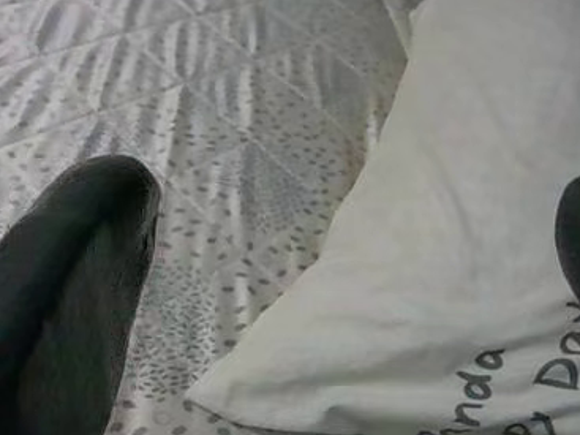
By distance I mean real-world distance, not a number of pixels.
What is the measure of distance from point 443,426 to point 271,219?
23.5cm

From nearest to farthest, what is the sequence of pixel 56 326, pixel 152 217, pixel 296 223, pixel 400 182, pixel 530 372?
pixel 56 326
pixel 152 217
pixel 530 372
pixel 400 182
pixel 296 223

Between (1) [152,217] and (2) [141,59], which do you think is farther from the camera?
(2) [141,59]

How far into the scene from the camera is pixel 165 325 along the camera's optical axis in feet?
1.541

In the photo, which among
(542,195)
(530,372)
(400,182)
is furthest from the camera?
(400,182)

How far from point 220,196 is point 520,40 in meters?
0.305

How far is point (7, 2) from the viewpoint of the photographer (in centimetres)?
67.9

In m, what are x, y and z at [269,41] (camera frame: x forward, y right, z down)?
(0.735, -0.023, -0.205)

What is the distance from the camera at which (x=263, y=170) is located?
0.593 m

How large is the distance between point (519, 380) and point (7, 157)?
0.427 meters

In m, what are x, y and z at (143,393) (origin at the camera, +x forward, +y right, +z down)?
(0.435, -0.095, 0.113)

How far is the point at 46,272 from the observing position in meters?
0.070

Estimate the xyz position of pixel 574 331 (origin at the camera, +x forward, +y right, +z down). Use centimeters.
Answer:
(37.4, 16.6, 6.6)

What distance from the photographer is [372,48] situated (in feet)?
2.552

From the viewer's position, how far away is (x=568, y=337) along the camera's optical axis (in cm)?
37.3

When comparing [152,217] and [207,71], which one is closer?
[152,217]

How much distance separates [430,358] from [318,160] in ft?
0.912

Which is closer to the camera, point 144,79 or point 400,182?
point 400,182

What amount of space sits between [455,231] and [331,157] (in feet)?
0.765

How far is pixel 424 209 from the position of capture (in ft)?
1.424

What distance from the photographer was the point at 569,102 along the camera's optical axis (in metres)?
0.480

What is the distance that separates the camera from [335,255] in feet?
1.500

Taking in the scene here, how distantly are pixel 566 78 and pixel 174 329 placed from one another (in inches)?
14.24
